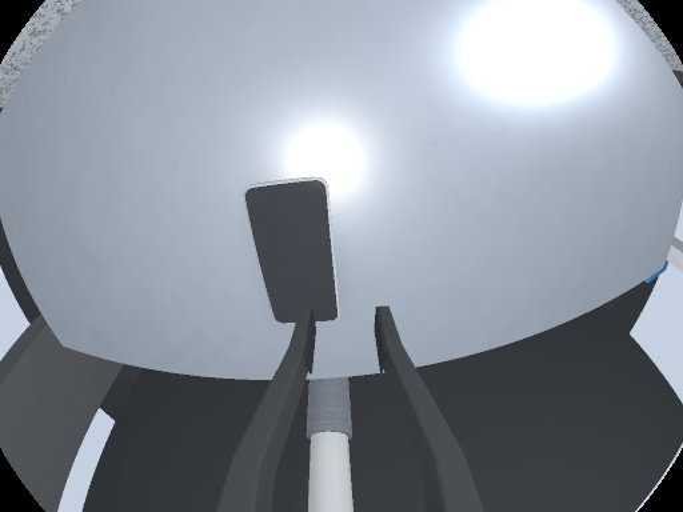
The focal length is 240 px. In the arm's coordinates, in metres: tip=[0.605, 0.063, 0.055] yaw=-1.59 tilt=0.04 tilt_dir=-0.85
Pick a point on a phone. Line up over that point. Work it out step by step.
Phone: pixel (295, 246)
Spot straight below the gripper: (339, 248)
Offset right in the image ≈ -0.038 m
Offset up in the image ≈ 0.008 m
Image right, in the arm's axes = (cos(yaw), sin(yaw)) = (cos(-1.59), sin(-1.59)) = (-0.019, -1.000)
Image up, in the arm's axes = (-sin(yaw), cos(yaw)) = (1.000, -0.019)
Move = offset right × image right + offset up × image up = -0.038 × (-0.019, -1.000) + 0.008 × (1.000, -0.019) = (0.009, 0.038) m
Goal = tip + move = (0.605, 0.063) + (0.009, 0.038) = (0.614, 0.101) m
Length of the move = √(0.009² + 0.038²) = 0.039 m
Lined up before the move (within 0.02 m)? 0.039 ≥ 0.02, so no
